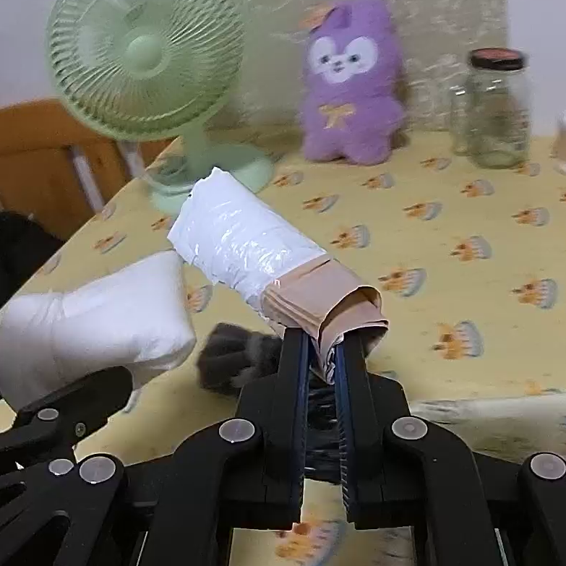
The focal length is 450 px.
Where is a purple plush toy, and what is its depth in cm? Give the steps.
Location: (351, 114)
Opposite edges: (305, 81), (395, 81)
Size in the image = 395 - 305 = 90 px
Physical size ≈ 11.6 cm
Distance = focal length · physical size / size in the image = 450 · 11.6 / 90 = 58.0 cm
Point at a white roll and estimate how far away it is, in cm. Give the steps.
Location: (239, 241)
Opposite edges: (210, 280), (268, 208)
Size in the image = √((268 - 210)² + (280 - 208)²) = 92 px
Physical size ≈ 3.1 cm
Distance = focal length · physical size / size in the image = 450 · 3.1 / 92 = 15.2 cm
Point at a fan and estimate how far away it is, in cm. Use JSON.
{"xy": [147, 40], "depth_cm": 37.0}
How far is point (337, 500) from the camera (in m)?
0.224
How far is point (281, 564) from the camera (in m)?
0.193
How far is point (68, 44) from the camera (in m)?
0.367
